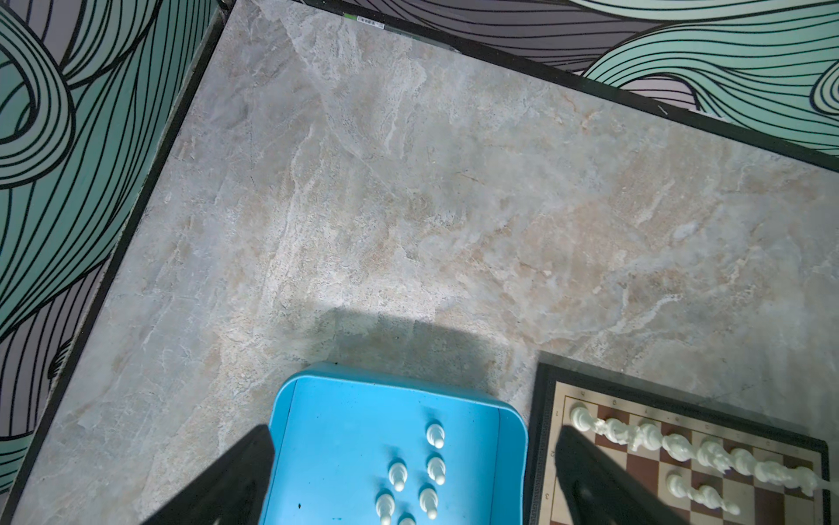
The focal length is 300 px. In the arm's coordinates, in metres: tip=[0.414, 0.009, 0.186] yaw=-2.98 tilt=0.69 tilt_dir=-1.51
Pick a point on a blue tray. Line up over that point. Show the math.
Blue tray: at (327, 436)
Where the gripper would land: (397, 386)
Error right in the picture ≈ -0.057 m
Error up in the picture ≈ -0.043 m
Picture right, in the arm's axes = (cos(yaw), sin(yaw)) = (cos(-2.98), sin(-2.98)) = (-0.987, -0.161)
Picture up, in the arm's axes = (-sin(yaw), cos(yaw)) = (0.161, -0.987)
Move = error right · picture right + error up · picture up = -0.057 · (-0.987, -0.161) + (-0.043) · (0.161, -0.987) = (0.049, 0.052) m
Target = tip + move = (0.414, 0.009) + (0.049, 0.052) = (0.463, 0.061) m
Distance to move = √(0.049² + 0.052²) = 0.071 m
Lined up to begin with (within 0.02 m)? 0.071 ≥ 0.02, so no
